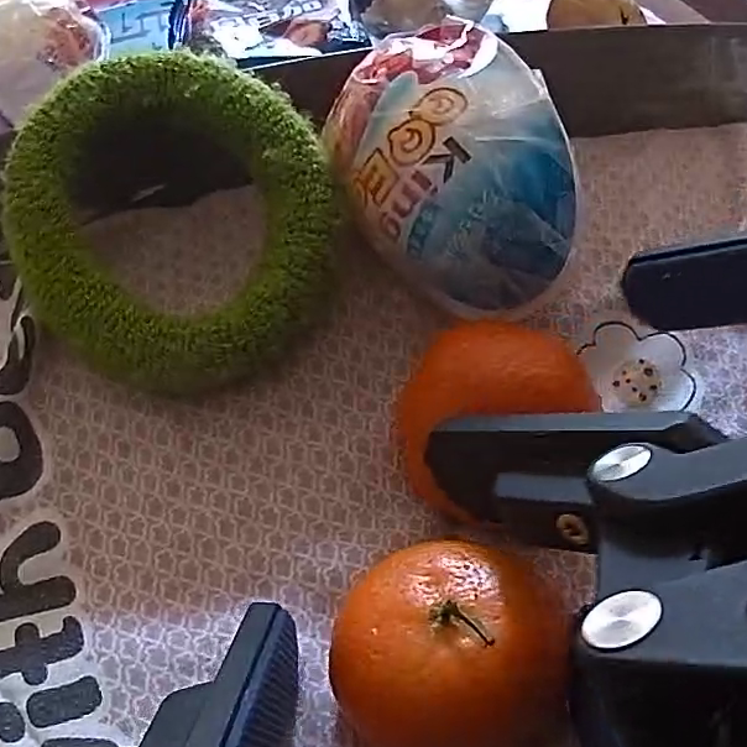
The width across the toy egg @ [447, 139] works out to 4.6 cm.
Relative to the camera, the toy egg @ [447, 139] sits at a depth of 13.7 cm.
